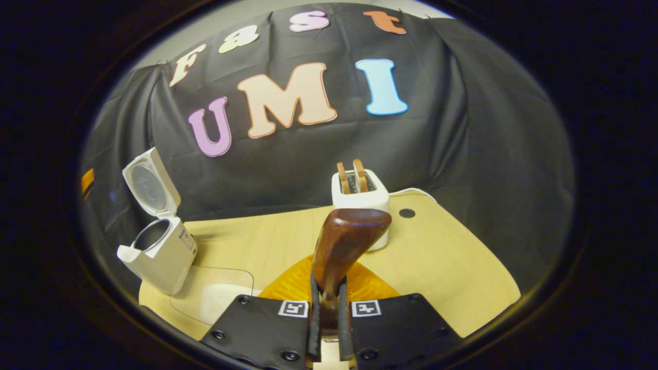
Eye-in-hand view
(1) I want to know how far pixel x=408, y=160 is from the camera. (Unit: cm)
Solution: 63 cm
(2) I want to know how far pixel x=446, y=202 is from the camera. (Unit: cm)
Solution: 67 cm
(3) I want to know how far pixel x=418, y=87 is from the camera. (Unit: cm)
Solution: 49 cm
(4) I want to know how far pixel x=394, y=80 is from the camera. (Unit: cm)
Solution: 49 cm
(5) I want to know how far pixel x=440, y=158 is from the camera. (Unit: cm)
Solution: 61 cm
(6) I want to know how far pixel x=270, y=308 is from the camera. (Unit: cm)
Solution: 6 cm
